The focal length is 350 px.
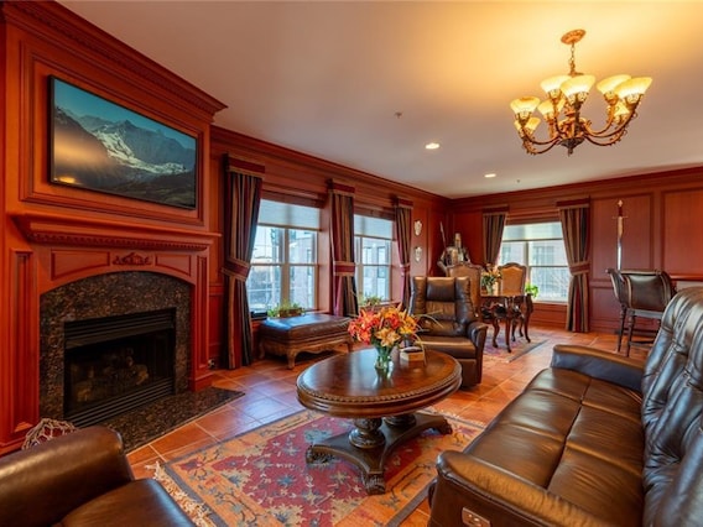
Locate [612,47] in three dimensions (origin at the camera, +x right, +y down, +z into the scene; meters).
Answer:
(1.80, -1.49, 2.46)

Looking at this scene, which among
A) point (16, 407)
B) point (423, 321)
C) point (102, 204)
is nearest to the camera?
point (16, 407)

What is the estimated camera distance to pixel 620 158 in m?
5.03

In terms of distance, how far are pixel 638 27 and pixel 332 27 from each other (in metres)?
1.92

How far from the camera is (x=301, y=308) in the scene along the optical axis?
4.91 meters

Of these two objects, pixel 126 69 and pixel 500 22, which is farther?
pixel 126 69

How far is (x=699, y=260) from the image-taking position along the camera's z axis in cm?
552

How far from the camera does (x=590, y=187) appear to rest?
6.40 metres

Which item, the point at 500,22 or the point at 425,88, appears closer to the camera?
the point at 500,22

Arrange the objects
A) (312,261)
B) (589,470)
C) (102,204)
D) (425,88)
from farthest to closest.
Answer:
(312,261) → (425,88) → (102,204) → (589,470)

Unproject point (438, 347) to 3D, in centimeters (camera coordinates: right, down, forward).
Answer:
(83, 80, 337)

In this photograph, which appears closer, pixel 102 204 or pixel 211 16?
pixel 211 16

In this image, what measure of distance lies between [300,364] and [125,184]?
2.70 metres

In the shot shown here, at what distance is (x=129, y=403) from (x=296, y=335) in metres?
1.75

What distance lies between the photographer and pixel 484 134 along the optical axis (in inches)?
160

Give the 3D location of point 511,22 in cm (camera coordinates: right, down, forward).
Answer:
(98, -147, 216)

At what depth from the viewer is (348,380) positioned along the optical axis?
6.95ft

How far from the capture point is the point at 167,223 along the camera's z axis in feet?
9.88

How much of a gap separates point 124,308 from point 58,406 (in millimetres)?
746

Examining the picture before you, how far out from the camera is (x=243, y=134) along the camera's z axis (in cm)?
406

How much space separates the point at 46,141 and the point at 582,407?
3581mm

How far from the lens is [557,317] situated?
6.91m

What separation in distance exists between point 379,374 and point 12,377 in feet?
7.26
